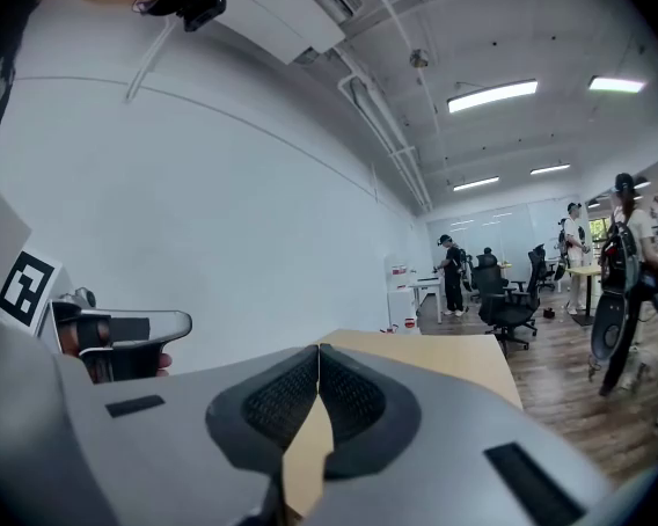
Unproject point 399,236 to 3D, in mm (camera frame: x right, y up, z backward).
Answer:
(1222, 449, -2919)

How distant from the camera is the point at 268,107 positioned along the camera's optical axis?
91.4cm

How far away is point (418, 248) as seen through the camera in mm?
4390

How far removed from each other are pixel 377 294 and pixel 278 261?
130.1 cm

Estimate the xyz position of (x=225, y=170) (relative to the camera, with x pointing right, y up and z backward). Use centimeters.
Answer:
(-48.5, 43.2, -68.6)

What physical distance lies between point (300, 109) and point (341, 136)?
649 millimetres

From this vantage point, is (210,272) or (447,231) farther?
(447,231)

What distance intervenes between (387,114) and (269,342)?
2.185 meters

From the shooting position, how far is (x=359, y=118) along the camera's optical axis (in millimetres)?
1973

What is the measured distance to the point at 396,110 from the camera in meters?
2.194

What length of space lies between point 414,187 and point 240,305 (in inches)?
141.17

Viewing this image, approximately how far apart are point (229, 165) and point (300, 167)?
536 millimetres

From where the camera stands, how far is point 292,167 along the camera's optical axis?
105.2 centimetres

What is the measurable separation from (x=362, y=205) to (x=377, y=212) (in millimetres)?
438

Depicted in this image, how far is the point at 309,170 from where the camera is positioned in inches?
47.17

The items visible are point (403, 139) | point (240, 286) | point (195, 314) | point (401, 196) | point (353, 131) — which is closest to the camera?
point (195, 314)

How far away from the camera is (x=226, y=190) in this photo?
2.266ft

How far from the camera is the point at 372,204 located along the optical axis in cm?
211.4

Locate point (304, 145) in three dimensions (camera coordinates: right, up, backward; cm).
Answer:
(-18.5, 89.9, -117.3)

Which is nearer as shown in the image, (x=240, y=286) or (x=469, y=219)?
(x=240, y=286)

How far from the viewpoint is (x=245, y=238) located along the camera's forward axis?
75.4 cm

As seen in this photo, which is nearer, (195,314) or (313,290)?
(195,314)

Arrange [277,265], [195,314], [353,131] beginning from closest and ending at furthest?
[195,314], [277,265], [353,131]
